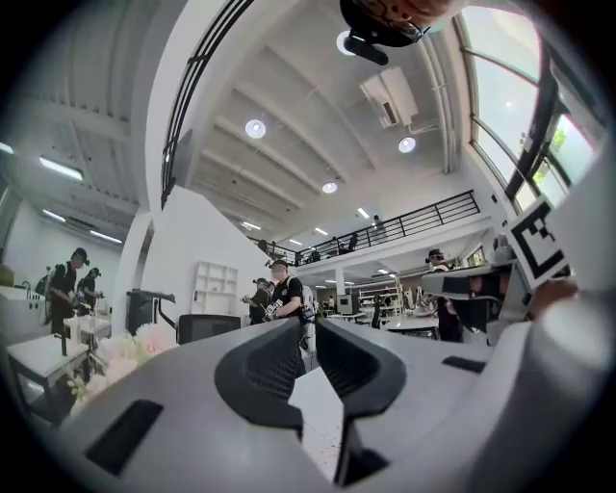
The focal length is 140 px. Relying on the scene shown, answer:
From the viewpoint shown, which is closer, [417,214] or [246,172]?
[417,214]

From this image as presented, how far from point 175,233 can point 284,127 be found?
16.095 feet

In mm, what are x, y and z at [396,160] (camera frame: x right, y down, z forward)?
(3874, -3761, 5250)

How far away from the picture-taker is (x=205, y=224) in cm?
339.1

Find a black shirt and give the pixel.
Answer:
(282, 295)

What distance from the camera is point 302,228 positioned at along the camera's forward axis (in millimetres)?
8689

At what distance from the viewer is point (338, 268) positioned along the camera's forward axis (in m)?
6.175

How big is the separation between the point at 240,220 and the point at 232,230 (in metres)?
5.456

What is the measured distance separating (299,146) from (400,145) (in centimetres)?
372.4

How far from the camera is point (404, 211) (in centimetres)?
523.5

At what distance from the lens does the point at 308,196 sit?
806.8 centimetres

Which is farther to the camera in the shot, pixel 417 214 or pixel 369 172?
pixel 369 172

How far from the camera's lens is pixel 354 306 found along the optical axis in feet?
10.909

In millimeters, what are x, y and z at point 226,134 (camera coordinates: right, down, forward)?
(-3058, -4250, 4297)

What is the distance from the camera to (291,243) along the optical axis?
11.347 m

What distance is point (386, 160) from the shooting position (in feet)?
17.512

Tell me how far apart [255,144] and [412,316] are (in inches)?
273.11

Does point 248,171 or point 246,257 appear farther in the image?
point 248,171
